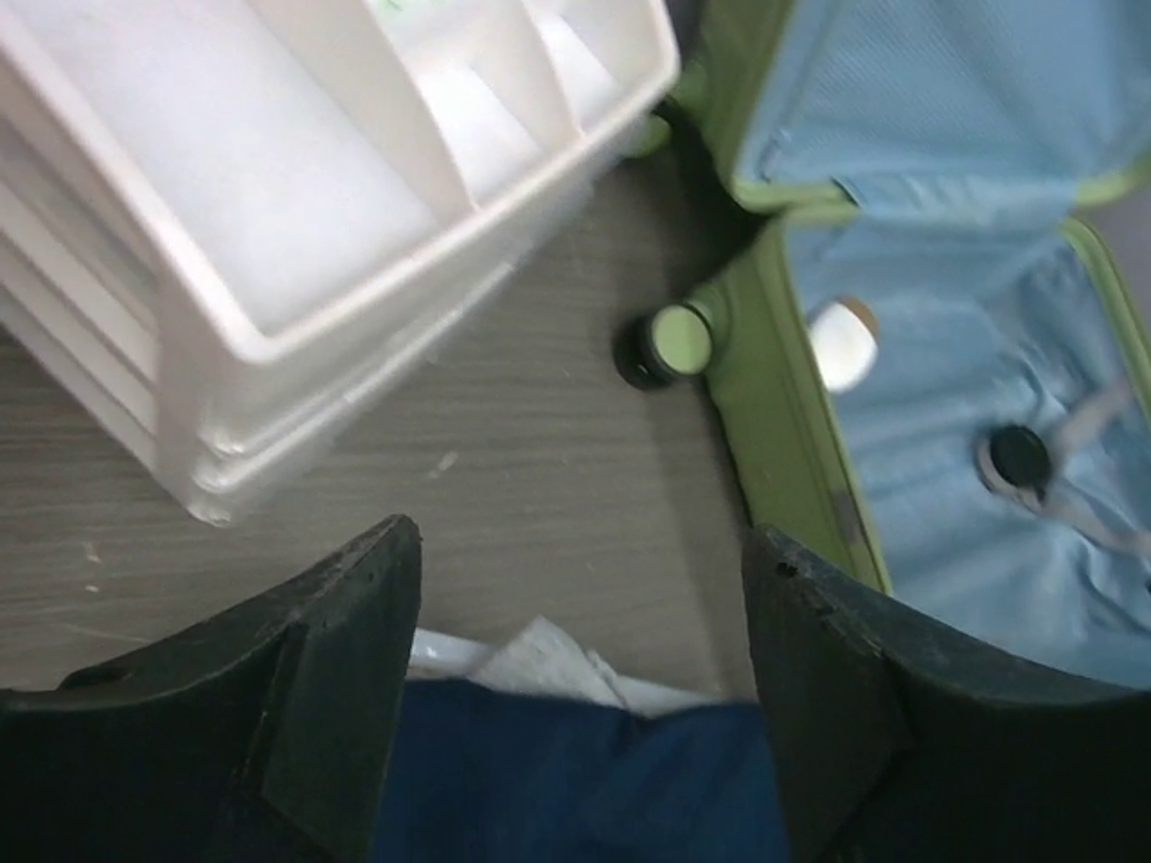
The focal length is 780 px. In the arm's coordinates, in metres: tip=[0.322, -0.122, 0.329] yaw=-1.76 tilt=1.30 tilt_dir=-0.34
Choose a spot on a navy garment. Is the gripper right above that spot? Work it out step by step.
Navy garment: at (536, 781)
Spot straight below the gripper: (304, 670)
Gap right in the image ≈ 0.077 m
Gap up in the image ≈ -0.050 m
Image right, in the arm's axes = (cos(yaw), sin(yaw)) = (cos(-1.76), sin(-1.76)) = (-0.188, -0.982)
Image up, in the arm's axes = (-sin(yaw), cos(yaw)) = (0.982, -0.188)
Move = gap right * image right + gap up * image up = 0.077 * (-0.188, -0.982) + (-0.050) * (0.982, -0.188) = (-0.064, -0.066) m
New position = tip + move = (0.322, -0.122) + (-0.064, -0.066) = (0.258, -0.188) m
Length of the move = sqrt((-0.064)^2 + (-0.066)^2) = 0.092 m
Lined up (within 0.02 m)? 0.092 >= 0.02, so no
